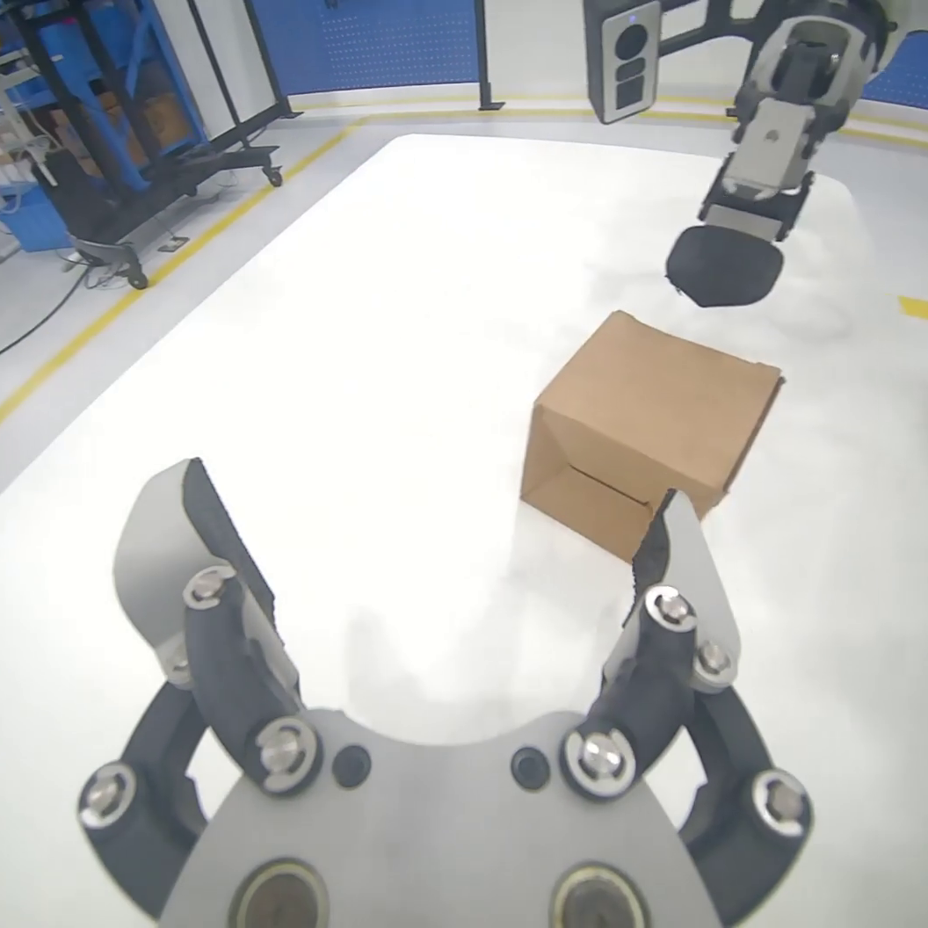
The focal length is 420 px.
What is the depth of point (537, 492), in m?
0.234
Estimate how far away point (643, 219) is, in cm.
42.2
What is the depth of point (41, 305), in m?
1.744
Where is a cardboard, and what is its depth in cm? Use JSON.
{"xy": [648, 414], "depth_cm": 17.5}
